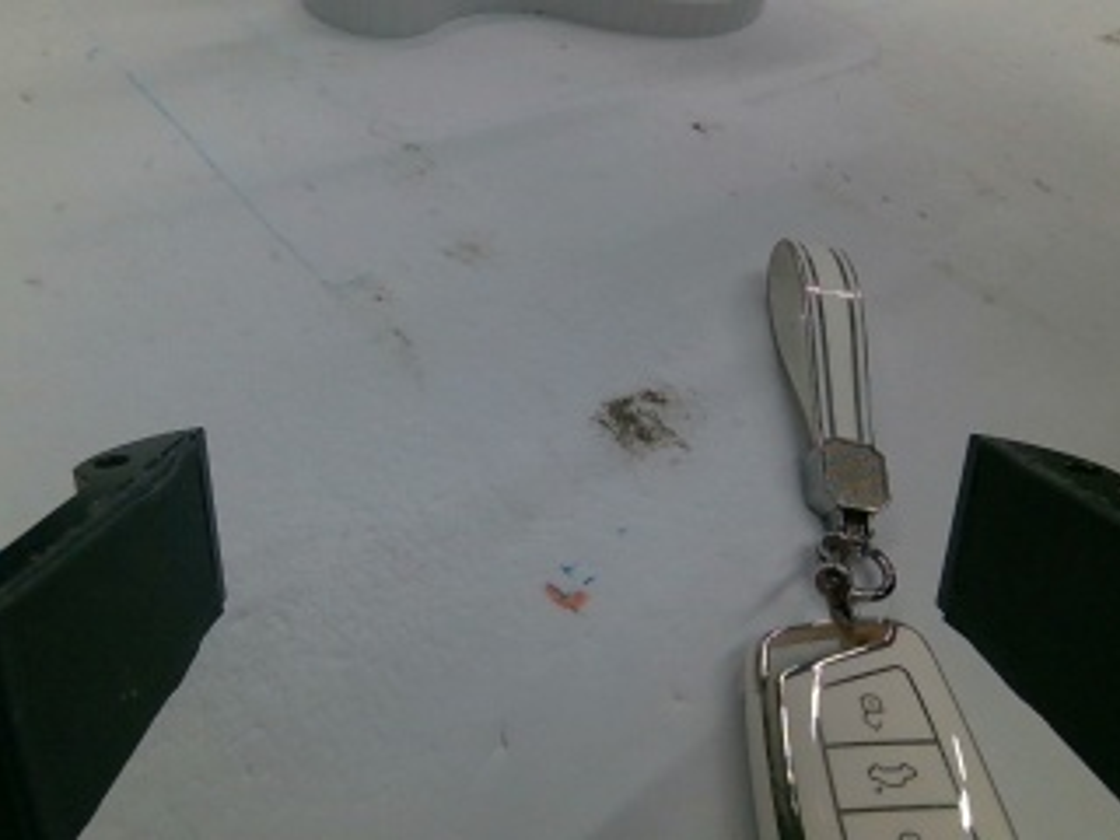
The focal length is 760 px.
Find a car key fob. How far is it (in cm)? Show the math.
Pixel: (866, 761)
Edge pixels: (750, 729), (967, 729)
Size in the image = 967 − 750 = 217 px
Actual size ≈ 3.8 cm
Distance = focal length × actual size ÷ size in the image = 760 × 3.8 ÷ 217 = 13.3 cm
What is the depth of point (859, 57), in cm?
36.6
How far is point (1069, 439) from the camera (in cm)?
21.2
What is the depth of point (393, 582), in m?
0.154
